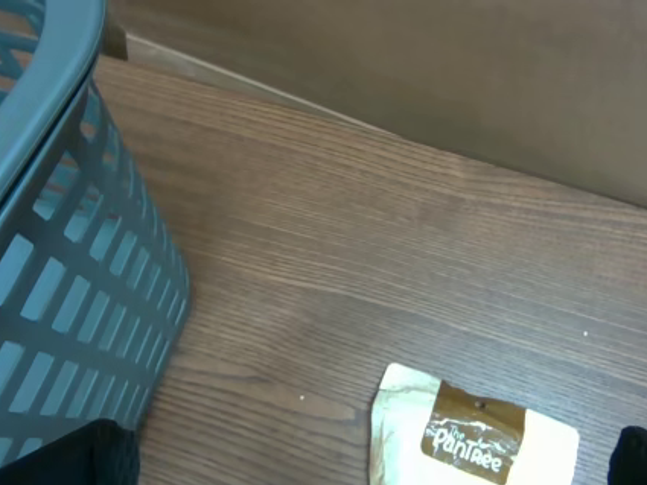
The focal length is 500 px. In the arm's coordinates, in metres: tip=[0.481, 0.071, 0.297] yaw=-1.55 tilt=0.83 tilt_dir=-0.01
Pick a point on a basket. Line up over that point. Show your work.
Basket: pixel (37, 294)
Where the gripper would land: (353, 465)
Offset right in the picture ≈ -0.128 m
Offset up in the picture ≈ 0.060 m
Picture right, in the arm's axes = (cos(yaw), sin(yaw)) = (cos(-1.55), sin(-1.55)) = (0.021, -1.000)
Picture up, in the arm's axes = (-sin(yaw), cos(yaw)) = (1.000, 0.021)
Move = offset right × picture right + offset up × picture up = -0.128 × (0.021, -1.000) + 0.060 × (1.000, 0.021) = (0.057, 0.129) m
Target = tip + move = (0.481, 0.071) + (0.057, 0.129) = (0.538, 0.200) m
Distance to move = √(0.057² + 0.129²) = 0.141 m
Lined up to begin with (within 0.02 m)? 0.141 ≥ 0.02, so no
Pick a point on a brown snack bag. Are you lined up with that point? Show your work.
Brown snack bag: pixel (474, 456)
Where the gripper would land: (353, 465)
Offset right in the picture ≈ 0.086 m
Offset up in the picture ≈ 0.006 m
Picture right, in the arm's axes = (cos(yaw), sin(yaw)) = (cos(-1.55), sin(-1.55)) = (0.021, -1.000)
Picture up, in the arm's axes = (-sin(yaw), cos(yaw)) = (1.000, 0.021)
Move = offset right × picture right + offset up × picture up = 0.086 × (0.021, -1.000) + 0.006 × (1.000, 0.021) = (0.008, -0.086) m
Target = tip + move = (0.481, 0.071) + (0.008, -0.086) = (0.489, -0.015) m
Distance to move = √(0.008² + (-0.086)²) = 0.086 m
Lined up (within 0.02 m)? 0.086 ≥ 0.02, so no
